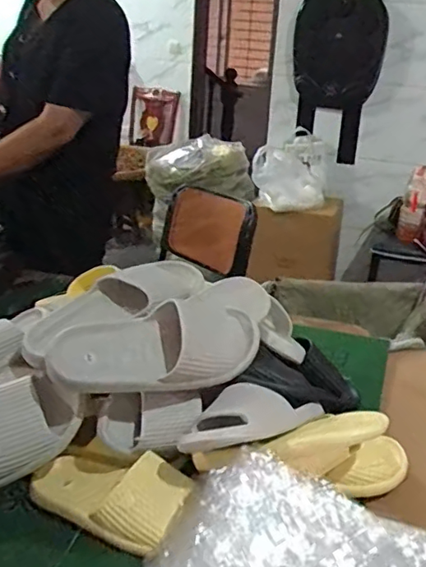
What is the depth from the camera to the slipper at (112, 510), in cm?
68.0
